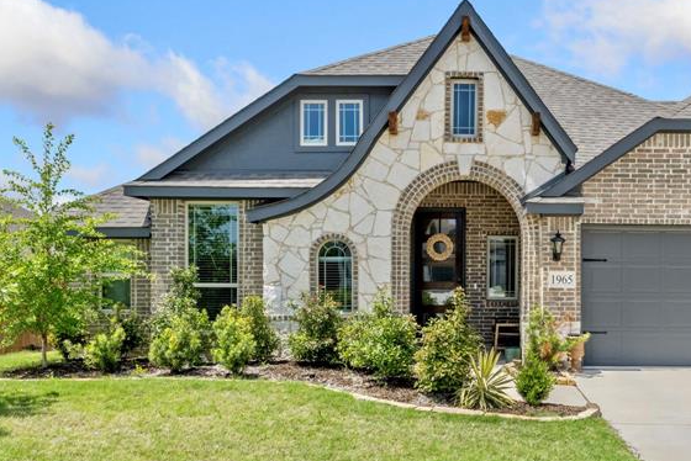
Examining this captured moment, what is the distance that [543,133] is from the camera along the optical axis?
12.3 metres

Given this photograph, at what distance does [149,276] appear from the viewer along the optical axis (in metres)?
13.5

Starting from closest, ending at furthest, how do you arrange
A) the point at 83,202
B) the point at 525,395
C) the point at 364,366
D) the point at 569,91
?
the point at 525,395, the point at 364,366, the point at 83,202, the point at 569,91

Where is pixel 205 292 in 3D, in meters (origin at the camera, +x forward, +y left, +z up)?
(14.17, 2.72, -1.20)

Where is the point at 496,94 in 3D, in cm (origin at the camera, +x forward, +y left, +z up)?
(1238, -288, 260)

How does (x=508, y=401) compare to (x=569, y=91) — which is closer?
(x=508, y=401)

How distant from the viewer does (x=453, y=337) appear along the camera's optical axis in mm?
9258

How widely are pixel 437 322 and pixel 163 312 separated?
5732 mm

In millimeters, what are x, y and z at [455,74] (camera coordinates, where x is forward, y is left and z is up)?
(12484, -2108, 2985)

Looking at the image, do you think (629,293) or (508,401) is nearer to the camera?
(508,401)

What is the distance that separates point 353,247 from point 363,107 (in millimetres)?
3365

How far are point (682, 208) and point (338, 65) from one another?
26.3 ft

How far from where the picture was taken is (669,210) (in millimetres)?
11415

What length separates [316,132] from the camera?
14.8m

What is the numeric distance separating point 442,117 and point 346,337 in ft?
14.7

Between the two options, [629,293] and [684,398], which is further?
[629,293]

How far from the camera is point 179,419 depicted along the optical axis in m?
8.54

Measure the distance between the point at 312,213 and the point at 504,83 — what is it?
4420mm

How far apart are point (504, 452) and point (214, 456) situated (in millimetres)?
2906

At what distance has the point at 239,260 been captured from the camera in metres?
14.0

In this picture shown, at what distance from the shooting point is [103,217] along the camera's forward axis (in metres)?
13.2

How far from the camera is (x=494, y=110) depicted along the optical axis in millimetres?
12427

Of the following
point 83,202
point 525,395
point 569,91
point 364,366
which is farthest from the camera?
point 569,91
